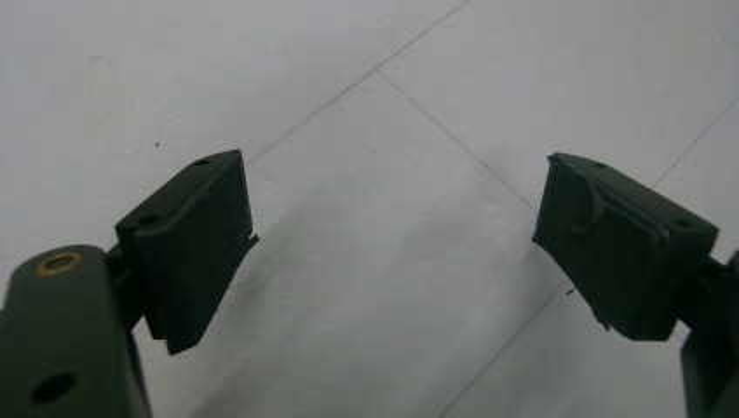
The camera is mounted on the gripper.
Between pixel column 215, row 213 and pixel column 440, row 232, the more distant from the lens is pixel column 440, row 232.
As the crow flies, pixel column 298, row 133 to pixel column 617, row 312 is 0.101 metres.
Depth-wise, of pixel column 539, row 392 and pixel column 298, row 133, the nearer is pixel column 539, row 392.
Pixel column 229, row 188 is at a depth of 0.088 metres.
